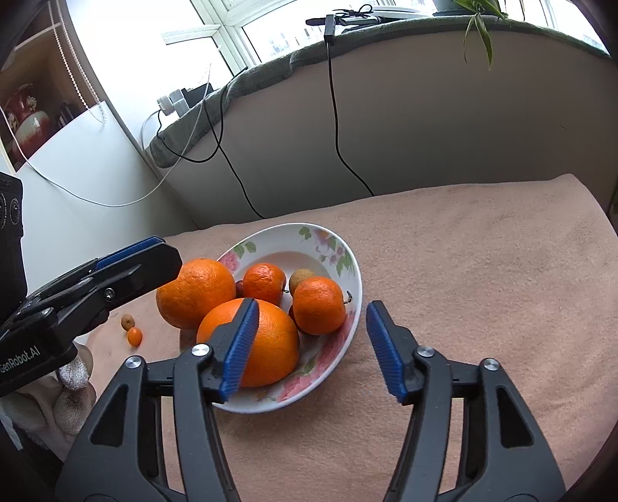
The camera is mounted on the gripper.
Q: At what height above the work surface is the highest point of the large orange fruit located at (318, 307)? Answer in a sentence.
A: The top of the large orange fruit located at (318, 307) is 61mm above the work surface.
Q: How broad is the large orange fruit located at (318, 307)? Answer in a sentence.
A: Measured across, the large orange fruit located at (318, 307) comes to 30mm.
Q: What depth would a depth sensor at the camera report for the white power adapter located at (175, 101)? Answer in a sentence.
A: Seen from the camera, the white power adapter located at (175, 101) lies at a depth of 395mm.
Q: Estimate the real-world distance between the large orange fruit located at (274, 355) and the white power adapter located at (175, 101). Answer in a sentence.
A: The straight-line distance between the large orange fruit located at (274, 355) and the white power adapter located at (175, 101) is 542mm.
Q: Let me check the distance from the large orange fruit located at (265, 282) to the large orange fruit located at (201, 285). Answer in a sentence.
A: Going straight from the large orange fruit located at (265, 282) to the large orange fruit located at (201, 285) covers 50mm.
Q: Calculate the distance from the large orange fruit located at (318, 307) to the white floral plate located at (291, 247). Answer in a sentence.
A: Measured point to point, the large orange fruit located at (318, 307) and the white floral plate located at (291, 247) are 108mm apart.
